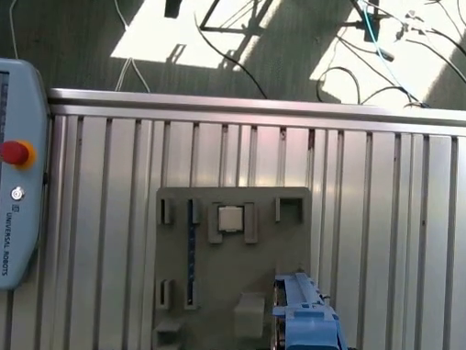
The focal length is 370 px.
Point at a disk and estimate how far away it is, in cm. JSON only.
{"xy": [311, 345], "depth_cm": 12.0}
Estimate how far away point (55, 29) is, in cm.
135.3
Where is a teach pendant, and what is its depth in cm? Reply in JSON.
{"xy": [12, 175], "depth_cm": 46.0}
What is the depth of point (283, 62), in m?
1.355
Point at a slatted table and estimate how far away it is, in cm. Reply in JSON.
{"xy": [429, 230], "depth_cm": 50.4}
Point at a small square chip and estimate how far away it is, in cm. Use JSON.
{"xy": [230, 217], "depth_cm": 48.0}
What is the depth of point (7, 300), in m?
0.491
